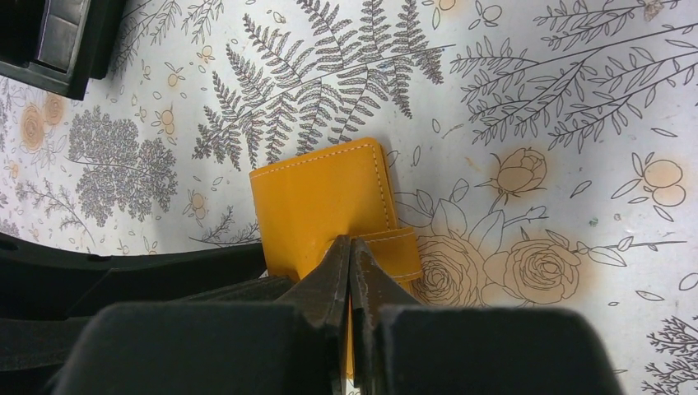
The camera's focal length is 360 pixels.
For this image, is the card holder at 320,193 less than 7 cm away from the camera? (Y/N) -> N.
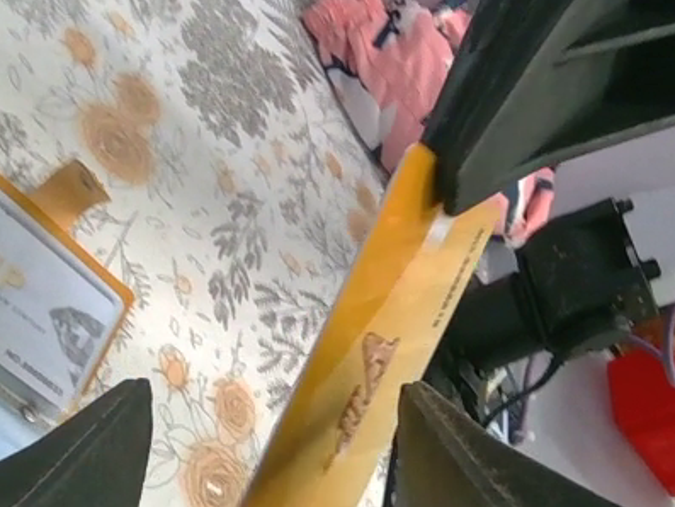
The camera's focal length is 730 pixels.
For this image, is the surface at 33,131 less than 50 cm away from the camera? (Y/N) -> Y.
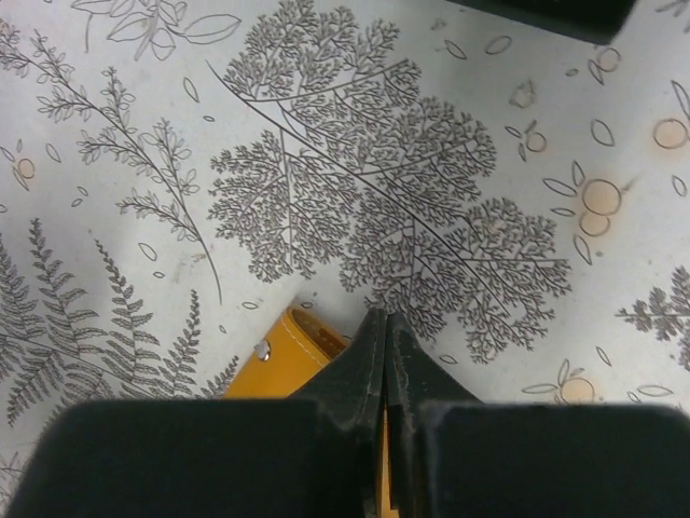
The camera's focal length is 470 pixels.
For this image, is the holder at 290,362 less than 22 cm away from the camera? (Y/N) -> Y.
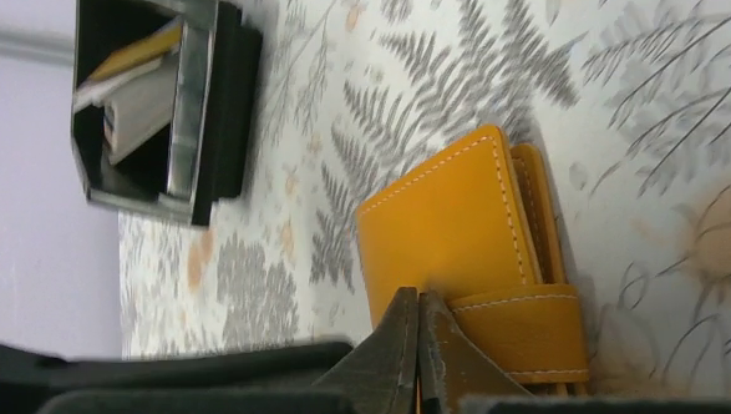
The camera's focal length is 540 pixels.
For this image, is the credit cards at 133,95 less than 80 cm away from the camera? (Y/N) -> Y.
